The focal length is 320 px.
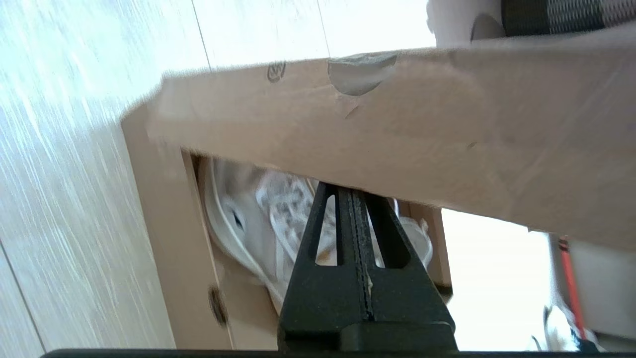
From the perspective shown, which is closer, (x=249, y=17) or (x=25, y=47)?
(x=25, y=47)

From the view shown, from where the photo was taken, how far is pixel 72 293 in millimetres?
260

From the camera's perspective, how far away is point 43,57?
0.793 feet

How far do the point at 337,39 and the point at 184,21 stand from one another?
0.652ft

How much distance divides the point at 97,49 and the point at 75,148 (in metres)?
0.081

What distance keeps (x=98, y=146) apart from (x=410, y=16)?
52.1 centimetres

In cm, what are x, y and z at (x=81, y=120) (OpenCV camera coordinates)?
(-18.9, -5.2, 25.7)

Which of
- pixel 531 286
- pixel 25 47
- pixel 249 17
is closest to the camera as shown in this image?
pixel 25 47

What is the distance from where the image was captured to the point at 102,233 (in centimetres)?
27.3

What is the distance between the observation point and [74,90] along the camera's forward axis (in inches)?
9.95

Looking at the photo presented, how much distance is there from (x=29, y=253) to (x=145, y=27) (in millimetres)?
199

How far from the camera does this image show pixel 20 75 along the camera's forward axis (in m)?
0.236

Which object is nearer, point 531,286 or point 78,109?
point 78,109

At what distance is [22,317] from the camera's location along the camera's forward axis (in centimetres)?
24.1

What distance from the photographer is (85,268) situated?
267 millimetres

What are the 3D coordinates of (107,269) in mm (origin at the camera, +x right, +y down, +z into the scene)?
(-181, 74, 278)

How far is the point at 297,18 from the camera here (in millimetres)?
365

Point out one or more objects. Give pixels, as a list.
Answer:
- shoes (249,218)
